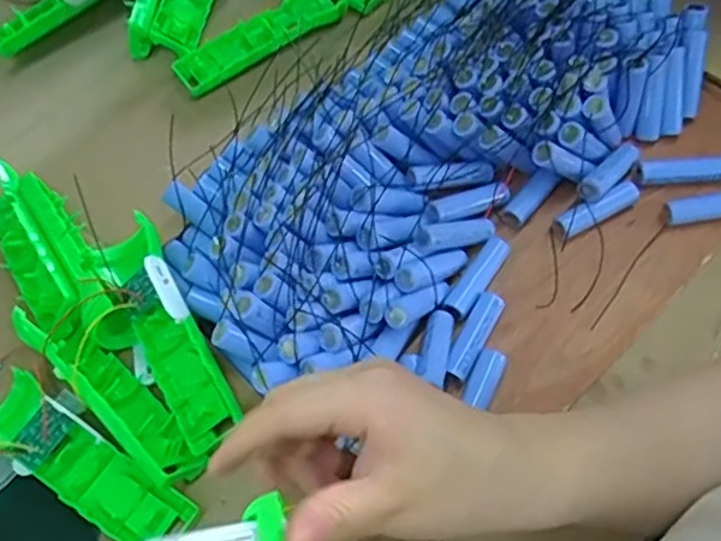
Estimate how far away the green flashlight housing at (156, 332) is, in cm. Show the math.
Edge pixels: (122, 241), (217, 441)
True size ≈ 14.4 cm
Size in pixels = √((217 - 122)² + (441 - 241)²) = 221 px
Focal length ≈ 730 px
Distance = focal length · true size / size in pixels = 730 · 14.4 / 221 = 47.6 cm
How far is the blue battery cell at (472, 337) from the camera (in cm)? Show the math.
Edge pixels: (496, 294), (452, 376)
True size ≈ 6.3 cm
Size in pixels = √((496 - 452)² + (376 - 294)²) = 93 px
Distance = focal length · true size / size in pixels = 730 · 6.3 / 93 = 49.5 cm
